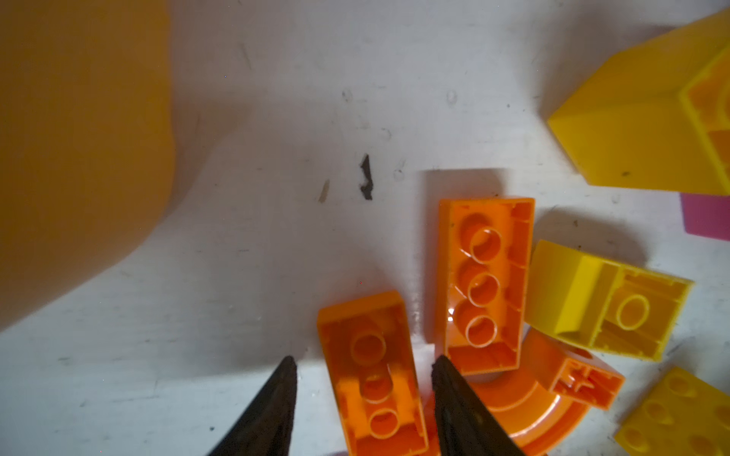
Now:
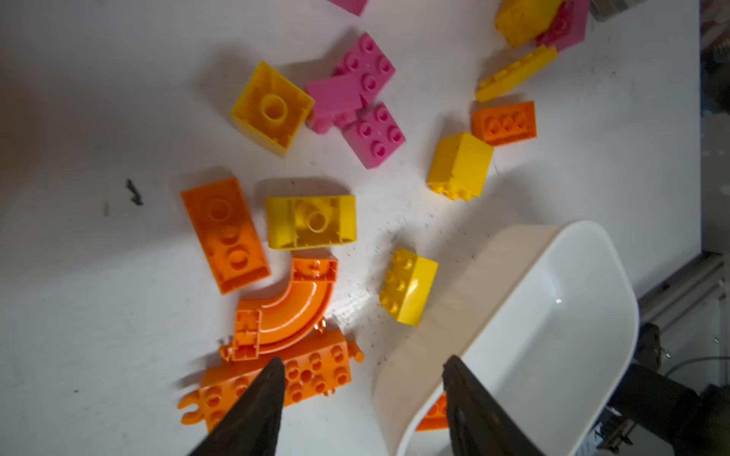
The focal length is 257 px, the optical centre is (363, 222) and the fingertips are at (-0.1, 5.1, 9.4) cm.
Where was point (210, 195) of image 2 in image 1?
[479, 218]
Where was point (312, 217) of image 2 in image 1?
[628, 304]
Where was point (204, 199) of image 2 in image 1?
[467, 221]
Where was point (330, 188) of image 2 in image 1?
[624, 247]
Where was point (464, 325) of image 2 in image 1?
out of view
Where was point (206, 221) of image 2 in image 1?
[457, 254]
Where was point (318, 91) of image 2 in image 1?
out of view
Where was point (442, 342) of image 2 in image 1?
out of view
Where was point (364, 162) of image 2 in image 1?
[688, 223]
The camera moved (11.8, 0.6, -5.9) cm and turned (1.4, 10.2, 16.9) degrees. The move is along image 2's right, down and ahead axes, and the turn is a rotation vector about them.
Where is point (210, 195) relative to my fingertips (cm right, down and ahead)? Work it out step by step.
In image 1: (479, 218)
Lens distortion: small
Corrected for the turn = (479, 218) rotated by (-1.4, -10.2, -16.9) degrees = (423, 199)
Shift in x = 423 - 210 = 213 px
Pixels from centre = 423 - 363 = 60 px
Depth = (focal length * move right - pixels from centre * move ahead) / shift = (257 * 11.8 - 60 * (-5.9)) / 213 = (3032.6 - (-354)) / 213 = 3386.6 / 213 = 15.9 cm
Right of the camera = (x - centre x) * depth / focal length = (210 - 363) * 15.9 / 257 = -9.5 cm
Down from the camera = (y - centre y) * depth / focal length = (195 - 222) * 15.9 / 257 = -1.7 cm
Offset = (right, down, depth) - fingertips = (-9.5, -1.7, 15.9) - (-0.1, 5.1, 9.4) = (-9.4, -6.8, 6.5) cm
If I closed now, would that point be between the fingertips? no
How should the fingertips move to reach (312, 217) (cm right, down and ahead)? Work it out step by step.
In image 1: (628, 304)
Lens distortion: small
Corrected for the turn = (628, 304) rotated by (-1.4, -10.2, -16.9) degrees = (559, 235)
Shift in x = 559 - 312 = 247 px
Pixels from centre = 559 - 363 = 196 px
Depth = (focal length * move right - pixels from centre * move ahead) / shift = (257 * 11.8 - 196 * (-5.9)) / 247 = (3032.6 - (-1156.4)) / 247 = 4189 / 247 = 17.0 cm
Right of the camera = (x - centre x) * depth / focal length = (312 - 363) * 17.0 / 257 = -3.4 cm
Down from the camera = (y - centre y) * depth / focal length = (217 - 222) * 17.0 / 257 = -0.3 cm
Offset = (right, down, depth) - fingertips = (-3.4, -0.3, 17.0) - (-0.1, 5.1, 9.4) = (-3.3, -5.4, 7.6) cm
If I closed now, would that point be between the fingertips? no
